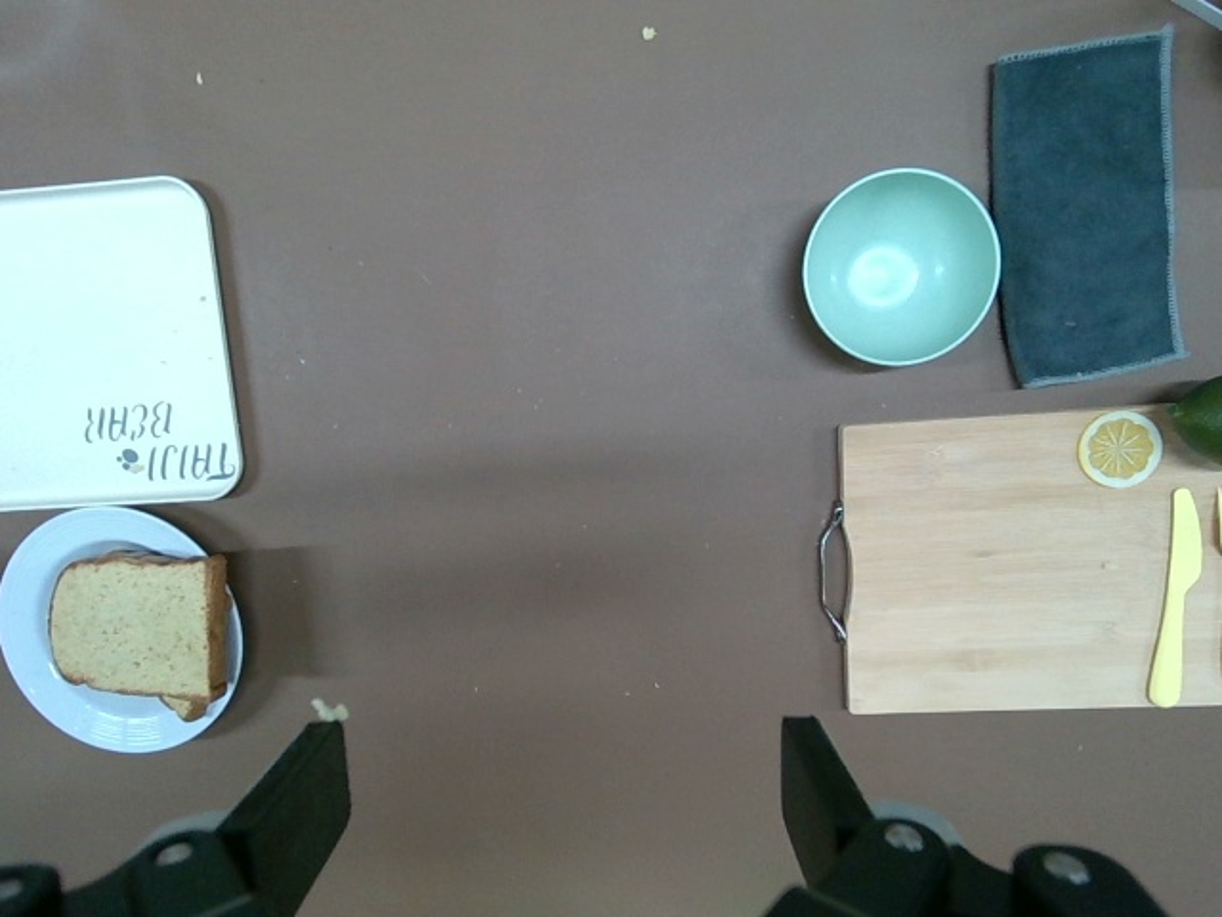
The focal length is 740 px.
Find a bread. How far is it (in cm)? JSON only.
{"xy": [138, 619], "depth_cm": 59.4}
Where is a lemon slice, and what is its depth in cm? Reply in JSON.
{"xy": [1121, 440], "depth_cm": 54.8}
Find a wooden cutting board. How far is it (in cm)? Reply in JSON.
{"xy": [1012, 574], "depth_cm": 57.2}
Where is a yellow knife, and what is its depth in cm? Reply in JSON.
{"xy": [1186, 524], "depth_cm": 55.3}
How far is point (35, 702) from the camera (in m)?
0.644
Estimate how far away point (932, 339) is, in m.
0.529
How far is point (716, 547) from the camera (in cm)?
60.0
